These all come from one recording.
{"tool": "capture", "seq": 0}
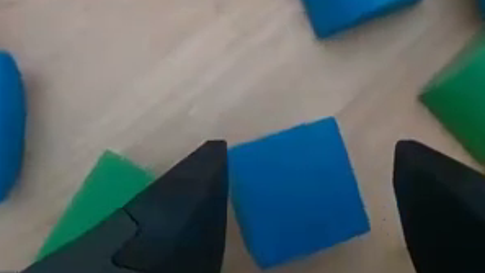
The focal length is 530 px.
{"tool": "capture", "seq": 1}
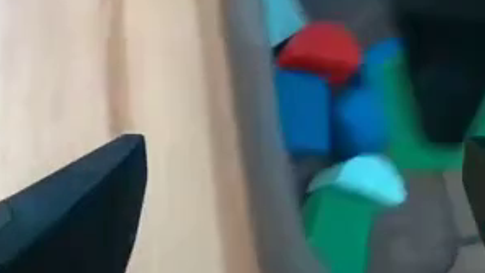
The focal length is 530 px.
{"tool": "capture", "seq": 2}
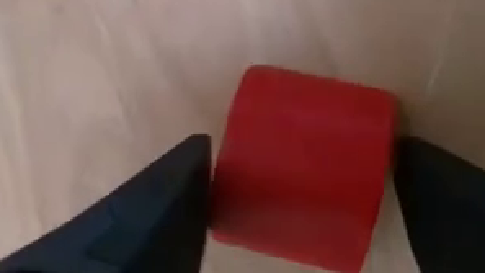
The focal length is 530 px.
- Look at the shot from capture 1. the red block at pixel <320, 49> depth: 0.26 metres.
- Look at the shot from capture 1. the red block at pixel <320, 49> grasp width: 0.04 metres.
